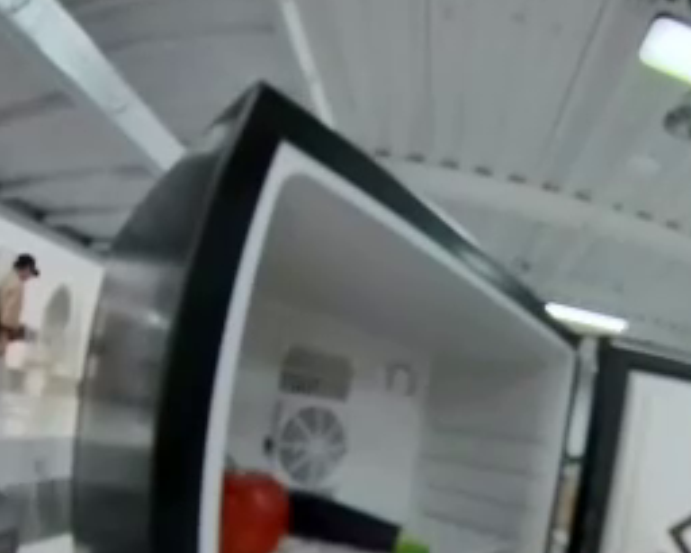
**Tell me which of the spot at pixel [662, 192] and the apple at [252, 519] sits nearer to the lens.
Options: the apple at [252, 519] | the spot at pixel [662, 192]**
the apple at [252, 519]

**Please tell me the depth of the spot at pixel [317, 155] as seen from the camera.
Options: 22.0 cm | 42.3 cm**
22.0 cm

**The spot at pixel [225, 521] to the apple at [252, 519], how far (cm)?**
1.8 cm

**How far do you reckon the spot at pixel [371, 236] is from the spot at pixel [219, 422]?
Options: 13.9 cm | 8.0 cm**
13.9 cm

